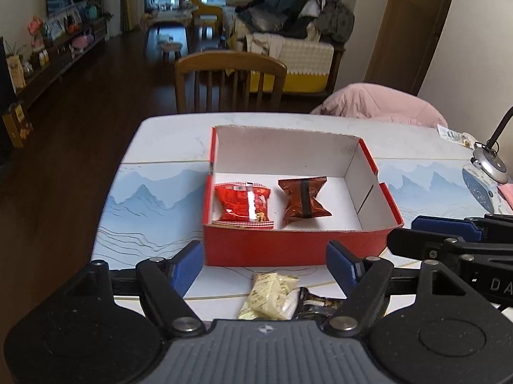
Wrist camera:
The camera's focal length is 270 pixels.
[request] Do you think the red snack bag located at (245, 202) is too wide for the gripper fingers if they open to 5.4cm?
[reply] Yes
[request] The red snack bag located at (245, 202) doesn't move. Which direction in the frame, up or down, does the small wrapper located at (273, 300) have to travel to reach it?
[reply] up
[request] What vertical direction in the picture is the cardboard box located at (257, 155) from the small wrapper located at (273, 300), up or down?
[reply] up
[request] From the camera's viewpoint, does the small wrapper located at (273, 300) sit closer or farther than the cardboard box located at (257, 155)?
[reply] closer
